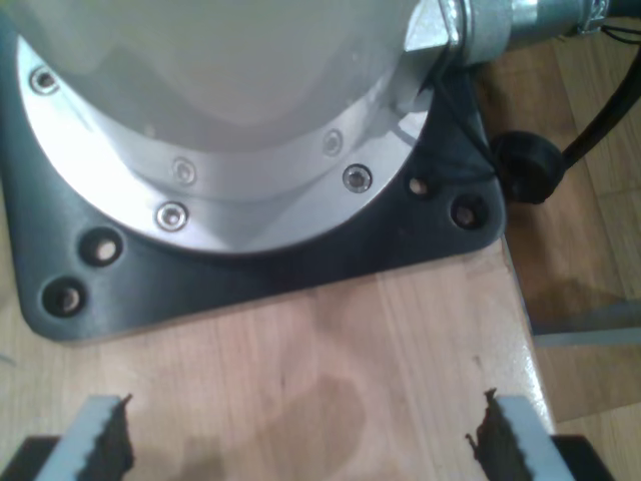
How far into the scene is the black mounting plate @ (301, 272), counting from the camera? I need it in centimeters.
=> Around 17.3 centimeters.
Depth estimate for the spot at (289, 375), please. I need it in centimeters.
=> I'd say 18.7 centimeters.
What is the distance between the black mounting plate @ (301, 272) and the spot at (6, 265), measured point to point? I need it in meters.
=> It comes to 0.088 meters.
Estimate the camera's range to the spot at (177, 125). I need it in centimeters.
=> Depth: 9.1 centimeters.
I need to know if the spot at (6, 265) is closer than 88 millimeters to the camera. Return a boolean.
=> false
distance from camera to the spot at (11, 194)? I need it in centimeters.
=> About 18.1 centimeters from the camera.
